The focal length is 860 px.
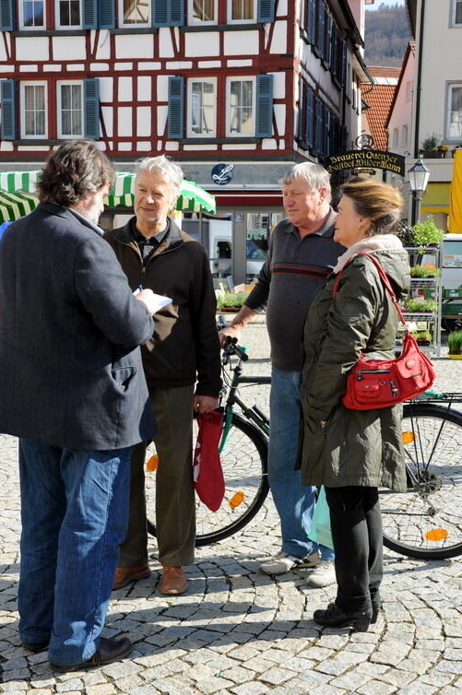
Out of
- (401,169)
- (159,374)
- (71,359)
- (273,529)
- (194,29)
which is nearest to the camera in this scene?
(71,359)

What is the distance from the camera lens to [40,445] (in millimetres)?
3055

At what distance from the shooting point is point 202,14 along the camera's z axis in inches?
946

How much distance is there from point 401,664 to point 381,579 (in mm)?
439

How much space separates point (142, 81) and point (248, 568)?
22116 mm

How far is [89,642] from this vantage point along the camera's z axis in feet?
10.1

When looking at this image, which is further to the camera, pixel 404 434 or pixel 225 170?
pixel 225 170

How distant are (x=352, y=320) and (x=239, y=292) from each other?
16.9 m

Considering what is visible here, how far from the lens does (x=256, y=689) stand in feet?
9.67

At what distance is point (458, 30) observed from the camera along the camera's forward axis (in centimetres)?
2414

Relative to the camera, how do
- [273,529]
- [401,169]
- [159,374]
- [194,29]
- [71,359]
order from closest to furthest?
[71,359] → [159,374] → [273,529] → [401,169] → [194,29]

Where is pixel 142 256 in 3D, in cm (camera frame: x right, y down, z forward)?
(-39, -40, 381)

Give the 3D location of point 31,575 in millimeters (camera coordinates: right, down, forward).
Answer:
(-744, 852, 3197)

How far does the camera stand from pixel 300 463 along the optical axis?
3551 millimetres

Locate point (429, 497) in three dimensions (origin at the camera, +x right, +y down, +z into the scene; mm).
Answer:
(970, 733, 4182)

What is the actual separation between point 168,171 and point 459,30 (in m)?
23.0

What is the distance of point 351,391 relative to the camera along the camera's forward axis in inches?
125

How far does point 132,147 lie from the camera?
80.9ft

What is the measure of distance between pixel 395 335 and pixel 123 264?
1.25 metres

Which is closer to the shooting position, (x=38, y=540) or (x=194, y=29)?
(x=38, y=540)

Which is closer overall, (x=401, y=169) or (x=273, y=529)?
(x=273, y=529)

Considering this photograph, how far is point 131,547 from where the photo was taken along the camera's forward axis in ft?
13.1

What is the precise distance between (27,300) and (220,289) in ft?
55.3
